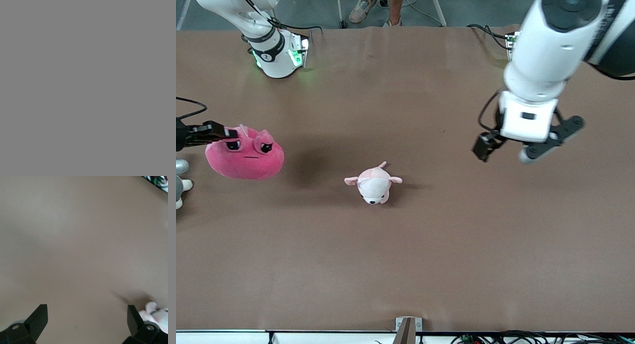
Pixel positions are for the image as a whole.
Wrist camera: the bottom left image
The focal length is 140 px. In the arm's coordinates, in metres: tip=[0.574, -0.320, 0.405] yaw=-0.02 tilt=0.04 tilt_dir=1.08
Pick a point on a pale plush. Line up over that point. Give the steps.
Pale plush: pixel (165, 318)
Spot straight below the gripper: (91, 271)
Gap right in the image ≈ 0.236 m
Gap up in the image ≈ -0.140 m
Image right, in the arm's axes = (cos(yaw), sin(yaw)) = (cos(-0.02), sin(-0.02)) = (1.000, -0.020)
Image up, in the arm's axes = (-sin(yaw), cos(yaw)) = (0.020, 1.000)
Move = gap right × image right + gap up × image up = 0.236 × (1.000, -0.020) + (-0.140) × (0.020, 1.000) = (0.233, -0.145) m
New position = tip + move = (0.574, -0.320) + (0.233, -0.145) = (0.807, -0.465) m
Length of the move = √(0.233² + (-0.145)²) = 0.274 m
Already lined up (within 0.02 m)? 0.274 ≥ 0.02, so no
